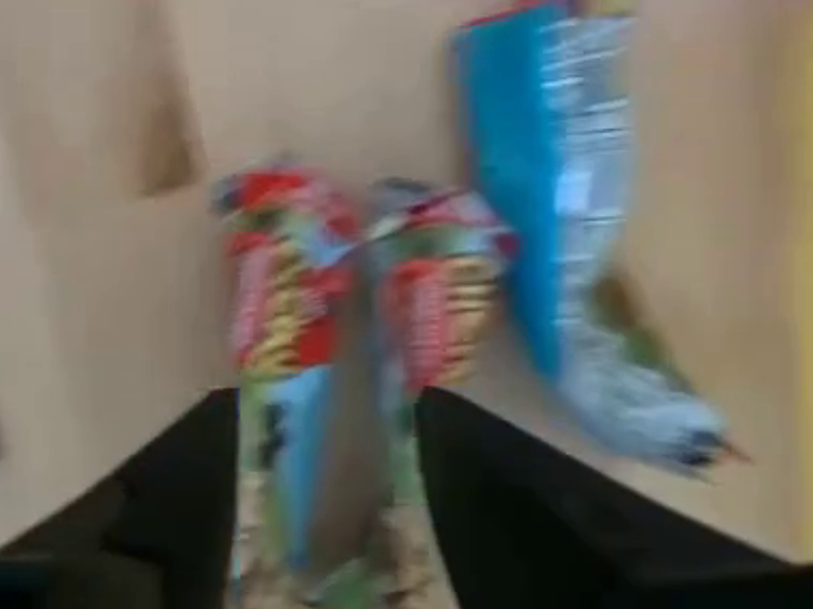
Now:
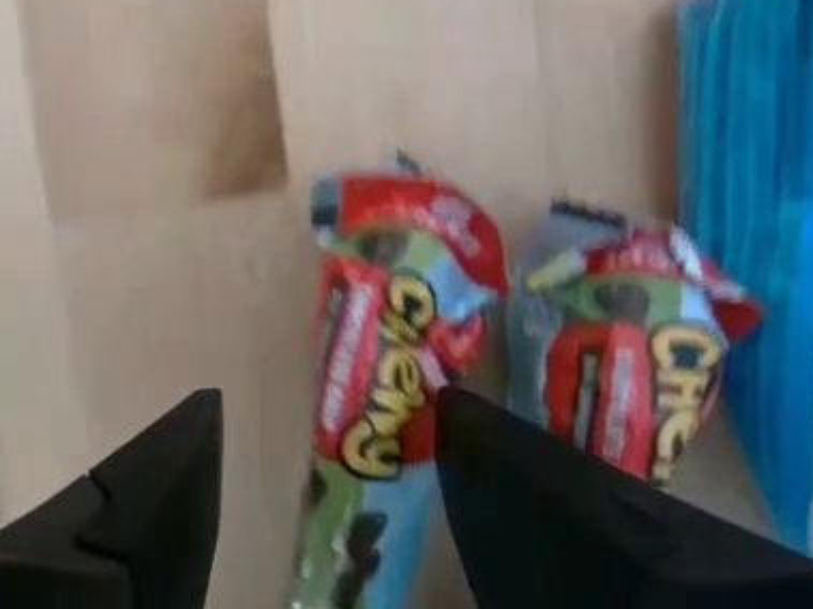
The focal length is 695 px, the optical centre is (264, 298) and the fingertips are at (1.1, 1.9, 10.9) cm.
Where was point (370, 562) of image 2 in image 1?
[279, 437]
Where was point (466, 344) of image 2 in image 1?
[336, 280]
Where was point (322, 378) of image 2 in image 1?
[236, 314]
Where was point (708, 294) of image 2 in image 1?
[487, 231]
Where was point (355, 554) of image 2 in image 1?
[269, 431]
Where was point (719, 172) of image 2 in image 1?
[486, 145]
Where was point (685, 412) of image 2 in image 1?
[477, 310]
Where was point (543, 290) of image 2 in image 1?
[380, 239]
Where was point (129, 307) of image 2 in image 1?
[91, 280]
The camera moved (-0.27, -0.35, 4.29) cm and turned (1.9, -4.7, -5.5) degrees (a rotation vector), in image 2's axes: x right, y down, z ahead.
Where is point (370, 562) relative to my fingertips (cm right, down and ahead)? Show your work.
Same point in image 1: (279, 437)
Lens distortion: small
With the camera's turn undone = (279, 437) rotated by (-1.9, 4.7, 5.5) degrees = (322, 465)
Shift in y = 465 - 562 = -97 px
Pixels from centre = 465 - 298 = 167 px
Depth = (focal length * move down - pixels from centre * move ahead) / shift = (695 * (-0.35) - 167 * 4.29) / (-97) = (-243.25 - 716.43) / (-97) = -959.68 / (-97) = 9.9 cm
Right of the camera = (x - centre x) * depth / focal length = (370 - 264) * 9.9 / 695 = 1.5 cm
Down from the camera = (y - centre y) * depth / focal length = (562 - 298) * 9.9 / 695 = 3.8 cm
Offset = (right, down, depth) - fingertips = (1.5, 3.8, 9.9) - (1.1, 1.9, 10.9) = (0.4, 1.9, -1.0) cm
If I closed now, would that point be between the fingertips? maybe
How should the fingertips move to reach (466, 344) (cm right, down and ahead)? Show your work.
Same point in image 1: (336, 280)
Lens distortion: small
With the camera's turn undone = (336, 280) rotated by (-1.9, 4.7, 5.5) degrees = (394, 313)
Shift in x = 394 - 466 = -72 px
Pixels from centre = 394 - 264 = 130 px
Depth = (focal length * move right - pixels from centre * move ahead) / shift = (695 * (-0.27) - 130 * 4.29) / (-72) = (-187.65 - 557.7) / (-72) = -745.35 / (-72) = 10.4 cm
Right of the camera = (x - centre x) * depth / focal length = (466 - 264) * 10.4 / 695 = 3.0 cm
Down from the camera = (y - centre y) * depth / focal length = (344 - 298) * 10.4 / 695 = 0.7 cm
Offset = (right, down, depth) - fingertips = (3.0, 0.7, 10.4) - (1.1, 1.9, 10.9) = (1.9, -1.2, -0.5) cm
If I closed now, would that point be between the fingertips? maybe
